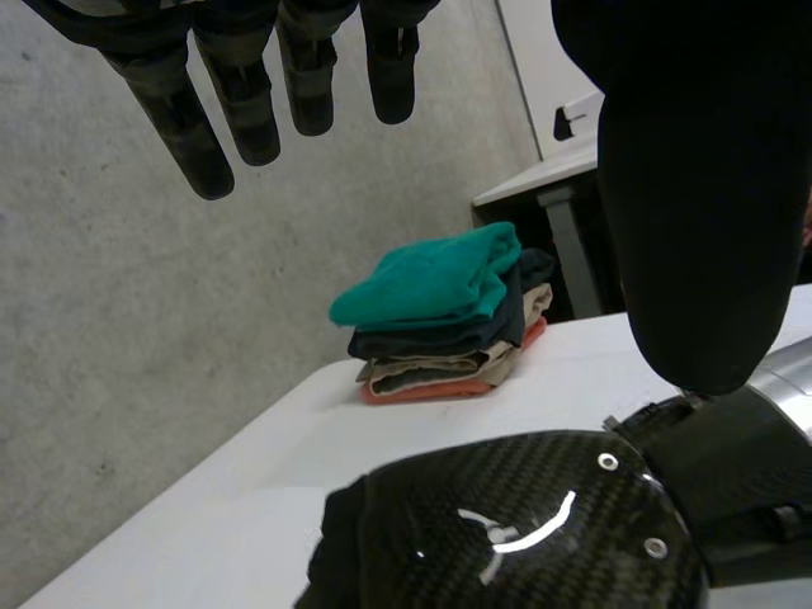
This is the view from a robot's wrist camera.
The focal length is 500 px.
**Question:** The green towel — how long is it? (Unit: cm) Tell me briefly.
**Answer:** Somewhere around 23.7 centimeters.

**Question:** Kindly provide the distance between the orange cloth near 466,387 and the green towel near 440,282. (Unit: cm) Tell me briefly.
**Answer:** Just about 13.7 centimeters.

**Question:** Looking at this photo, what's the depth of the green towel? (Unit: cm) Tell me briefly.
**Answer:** Looks like 57.0 centimeters.

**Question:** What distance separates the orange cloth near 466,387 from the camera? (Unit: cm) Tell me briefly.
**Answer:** 61.0 centimeters or so.

